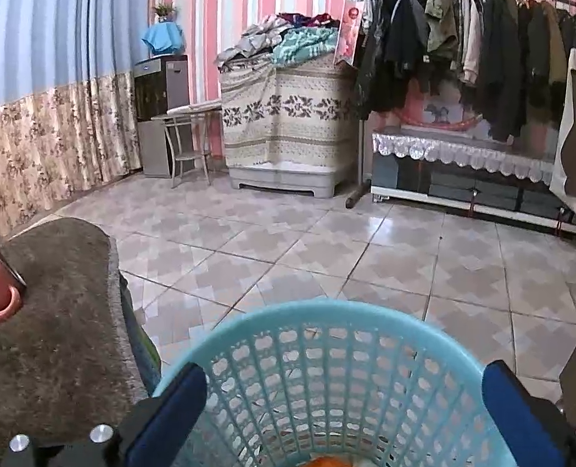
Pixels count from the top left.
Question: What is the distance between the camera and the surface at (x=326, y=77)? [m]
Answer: 1.688 m

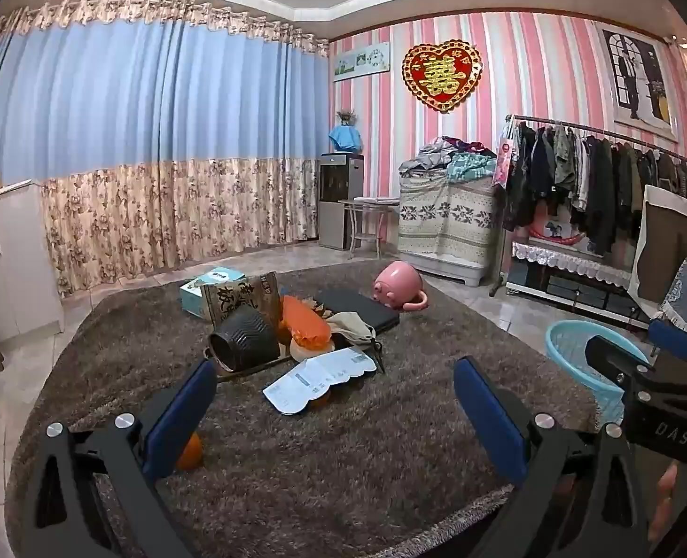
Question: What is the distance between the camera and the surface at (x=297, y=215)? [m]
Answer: 3.117 m

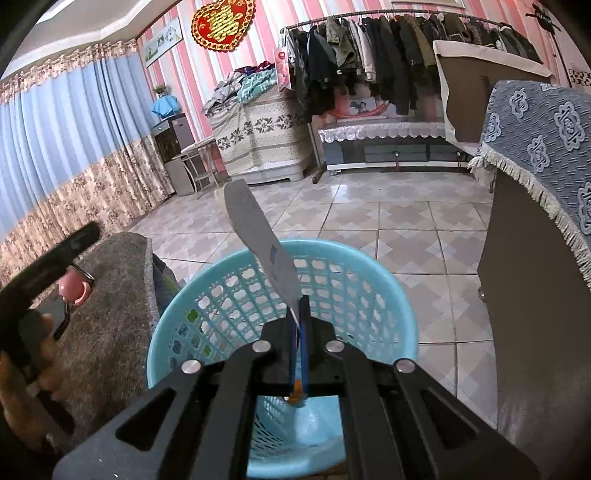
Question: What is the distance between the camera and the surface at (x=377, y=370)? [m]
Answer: 0.070 m

